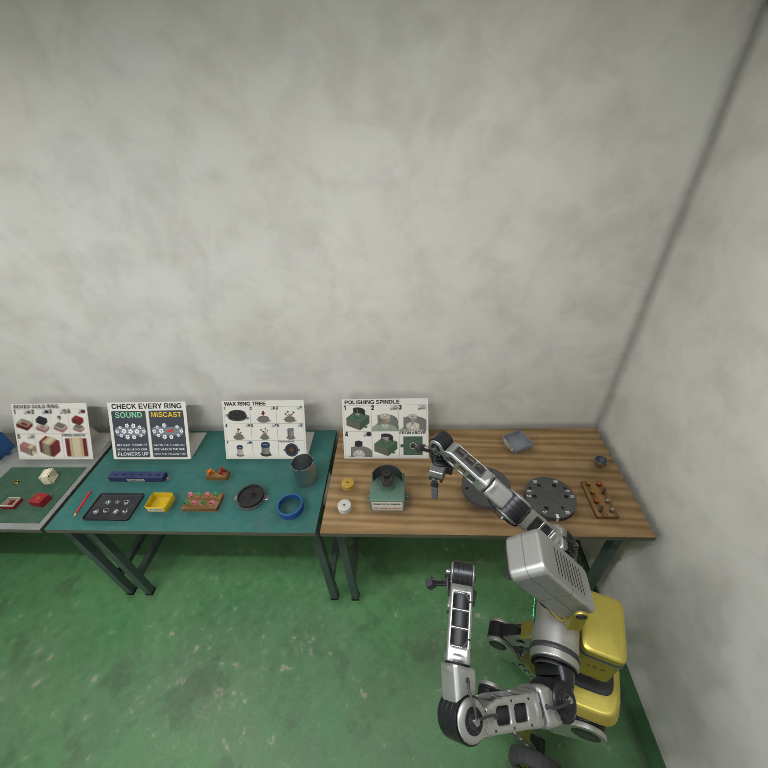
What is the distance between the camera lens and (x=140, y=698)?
1856mm

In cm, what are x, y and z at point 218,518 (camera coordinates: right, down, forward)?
(-72.9, 59.2, 165.9)

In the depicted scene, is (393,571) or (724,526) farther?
(393,571)

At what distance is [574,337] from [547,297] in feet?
0.814

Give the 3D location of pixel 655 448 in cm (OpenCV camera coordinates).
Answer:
(108.5, 25.8, 150.5)

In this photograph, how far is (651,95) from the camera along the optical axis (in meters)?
1.141

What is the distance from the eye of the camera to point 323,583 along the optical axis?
2244 mm

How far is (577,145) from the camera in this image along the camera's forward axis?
1227mm

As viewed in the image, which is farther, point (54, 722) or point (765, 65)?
point (54, 722)

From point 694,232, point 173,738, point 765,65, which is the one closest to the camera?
point 765,65

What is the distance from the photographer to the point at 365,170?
4.266ft

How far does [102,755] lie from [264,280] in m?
2.247

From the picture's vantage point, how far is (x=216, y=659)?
1.968 m

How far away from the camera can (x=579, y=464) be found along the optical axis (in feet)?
5.827

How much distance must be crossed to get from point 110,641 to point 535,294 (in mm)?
2815

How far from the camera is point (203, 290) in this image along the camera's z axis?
5.266 feet

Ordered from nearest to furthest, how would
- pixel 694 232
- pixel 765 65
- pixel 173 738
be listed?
pixel 765 65, pixel 694 232, pixel 173 738

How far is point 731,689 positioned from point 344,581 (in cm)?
171.5

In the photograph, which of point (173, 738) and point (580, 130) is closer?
point (580, 130)

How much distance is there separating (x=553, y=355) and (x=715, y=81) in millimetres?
996

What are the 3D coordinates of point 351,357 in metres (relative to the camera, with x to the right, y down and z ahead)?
(-0.153, -0.125, 1.779)

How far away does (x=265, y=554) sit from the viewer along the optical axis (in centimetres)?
241.0

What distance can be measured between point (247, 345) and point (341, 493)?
2.675 feet
